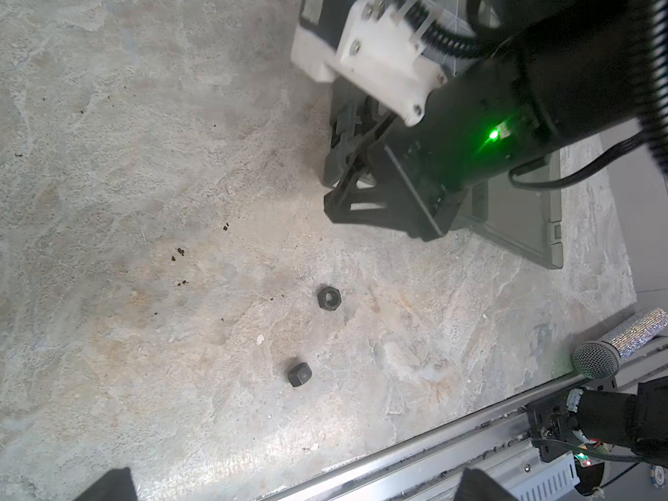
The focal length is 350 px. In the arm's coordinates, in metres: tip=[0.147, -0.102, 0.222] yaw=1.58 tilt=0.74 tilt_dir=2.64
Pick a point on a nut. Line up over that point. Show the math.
Nut: at (328, 296)
Going straight down, the gripper lands at: (185, 395)
Gap right in the picture ≈ 0.136 m
Gap up in the picture ≈ 0.084 m
Picture right, in the arm's axes = (cos(yaw), sin(yaw)) = (cos(1.58), sin(1.58)) = (-0.009, 1.000)
Picture up, in the arm's axes = (-sin(yaw), cos(yaw)) = (-1.000, -0.009)
Move = gap right * picture right + gap up * picture up = 0.136 * (-0.009, 1.000) + 0.084 * (-1.000, -0.009) = (-0.085, 0.135) m
Goal = tip + move = (0.147, -0.102) + (-0.085, 0.135) = (0.062, 0.033) m
Distance to move = sqrt((-0.085)^2 + 0.135^2) = 0.160 m
Lined up already (within 0.02 m)? 0.160 >= 0.02, so no
